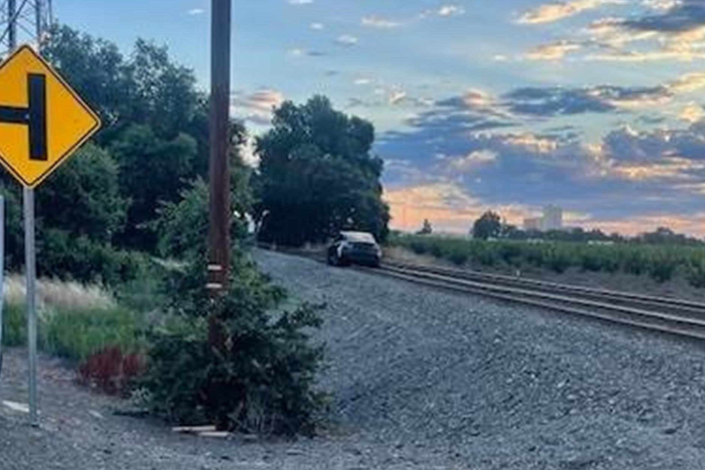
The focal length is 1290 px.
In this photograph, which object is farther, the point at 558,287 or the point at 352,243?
the point at 352,243

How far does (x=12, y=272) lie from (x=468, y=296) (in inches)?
450

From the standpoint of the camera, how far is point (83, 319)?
2409 centimetres

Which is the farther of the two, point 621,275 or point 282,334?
point 621,275

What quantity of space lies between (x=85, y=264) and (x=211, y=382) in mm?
22644

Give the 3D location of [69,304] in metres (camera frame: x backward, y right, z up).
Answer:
(-27.95, -6.15, -1.50)

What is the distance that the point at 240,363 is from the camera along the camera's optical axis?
1569cm

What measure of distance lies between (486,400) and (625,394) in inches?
78.7

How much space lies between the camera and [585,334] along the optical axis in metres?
21.2

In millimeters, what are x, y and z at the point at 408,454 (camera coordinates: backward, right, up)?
(-13612, 592, -2323)

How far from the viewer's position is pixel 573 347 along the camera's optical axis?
19466mm

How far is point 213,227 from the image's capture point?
1589 cm

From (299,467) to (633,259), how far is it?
54.4m

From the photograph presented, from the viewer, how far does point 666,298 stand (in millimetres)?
38270

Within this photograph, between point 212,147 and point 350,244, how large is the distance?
40.1 meters

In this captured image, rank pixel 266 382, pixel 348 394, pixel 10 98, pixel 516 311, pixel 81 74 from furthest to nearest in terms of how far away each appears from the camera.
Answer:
pixel 81 74, pixel 516 311, pixel 348 394, pixel 266 382, pixel 10 98

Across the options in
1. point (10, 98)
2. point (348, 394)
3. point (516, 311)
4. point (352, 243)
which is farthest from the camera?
point (352, 243)

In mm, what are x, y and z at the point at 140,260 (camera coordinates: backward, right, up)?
(-40792, -6723, -807)

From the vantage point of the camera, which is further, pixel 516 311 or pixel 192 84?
pixel 192 84

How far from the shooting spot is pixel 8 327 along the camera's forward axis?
21.4m

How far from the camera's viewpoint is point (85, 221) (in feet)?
126

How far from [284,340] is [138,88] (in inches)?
2368

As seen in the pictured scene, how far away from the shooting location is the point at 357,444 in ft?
48.2
